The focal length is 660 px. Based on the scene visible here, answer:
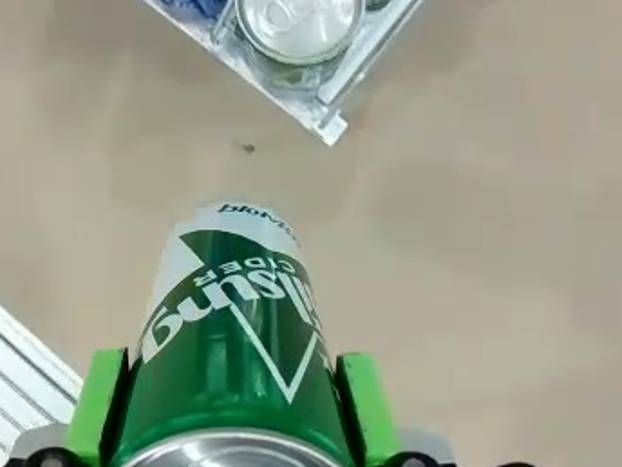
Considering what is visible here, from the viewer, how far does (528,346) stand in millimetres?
410

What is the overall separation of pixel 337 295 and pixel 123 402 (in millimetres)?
285

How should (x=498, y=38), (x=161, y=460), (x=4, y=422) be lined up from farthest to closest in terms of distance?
(x=4, y=422) > (x=498, y=38) > (x=161, y=460)

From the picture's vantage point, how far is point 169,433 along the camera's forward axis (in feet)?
0.324

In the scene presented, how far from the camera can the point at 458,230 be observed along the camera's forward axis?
1.319 ft

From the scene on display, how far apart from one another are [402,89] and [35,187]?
242 millimetres

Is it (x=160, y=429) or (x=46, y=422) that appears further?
(x=46, y=422)

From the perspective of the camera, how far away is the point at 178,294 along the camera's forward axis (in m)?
0.146

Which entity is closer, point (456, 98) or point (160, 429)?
point (160, 429)

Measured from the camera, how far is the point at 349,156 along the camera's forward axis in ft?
1.299

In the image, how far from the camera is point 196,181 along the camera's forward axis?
395 millimetres

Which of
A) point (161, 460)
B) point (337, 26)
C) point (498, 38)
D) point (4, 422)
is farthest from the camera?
point (4, 422)

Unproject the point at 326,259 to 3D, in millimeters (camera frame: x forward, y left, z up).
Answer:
(402, -10, -16)

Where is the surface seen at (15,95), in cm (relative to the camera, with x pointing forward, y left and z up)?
(38.7, 19.2, 9.0)

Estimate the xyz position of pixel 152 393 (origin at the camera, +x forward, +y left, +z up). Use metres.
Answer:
(0.112, 0.028, -0.029)

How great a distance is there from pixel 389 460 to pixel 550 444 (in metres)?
0.359

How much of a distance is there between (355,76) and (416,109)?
43mm

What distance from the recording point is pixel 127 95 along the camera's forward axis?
1.276 feet

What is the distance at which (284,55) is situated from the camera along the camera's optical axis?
0.251 meters

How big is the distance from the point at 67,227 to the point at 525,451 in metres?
0.342

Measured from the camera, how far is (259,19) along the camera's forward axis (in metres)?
0.249

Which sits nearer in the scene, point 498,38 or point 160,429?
point 160,429

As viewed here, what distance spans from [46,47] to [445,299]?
11.94 inches
